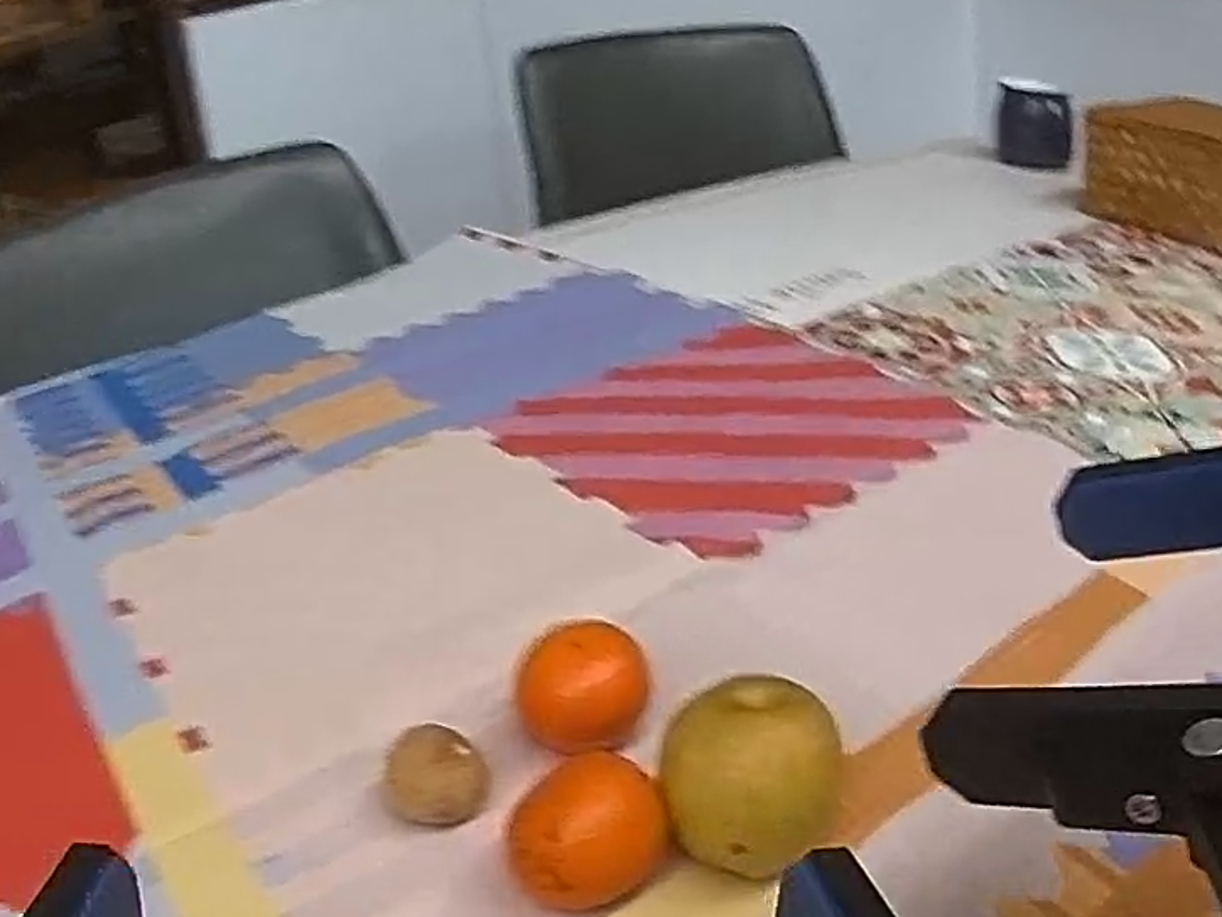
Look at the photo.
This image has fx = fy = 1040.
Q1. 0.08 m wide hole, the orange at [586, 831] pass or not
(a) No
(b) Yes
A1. (b)

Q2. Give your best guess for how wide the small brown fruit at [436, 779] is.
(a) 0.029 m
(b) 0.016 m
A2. (a)

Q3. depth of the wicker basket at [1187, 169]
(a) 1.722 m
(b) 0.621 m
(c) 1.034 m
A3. (b)

